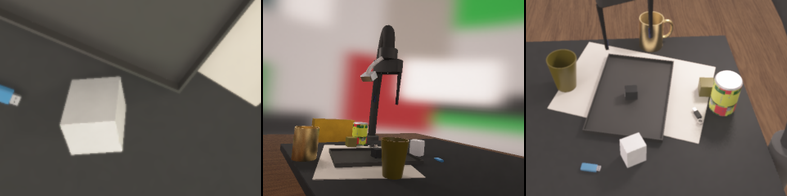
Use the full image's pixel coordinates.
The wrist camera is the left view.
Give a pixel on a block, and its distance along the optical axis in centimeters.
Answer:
[94, 116], 34.0 centimeters

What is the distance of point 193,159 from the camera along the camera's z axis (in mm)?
467

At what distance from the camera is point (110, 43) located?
13.49 inches

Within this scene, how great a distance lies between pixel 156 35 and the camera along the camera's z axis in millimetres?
334

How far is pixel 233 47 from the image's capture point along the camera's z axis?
1.122 feet

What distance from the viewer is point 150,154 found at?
1.523 feet

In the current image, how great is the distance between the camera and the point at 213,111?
40.6cm
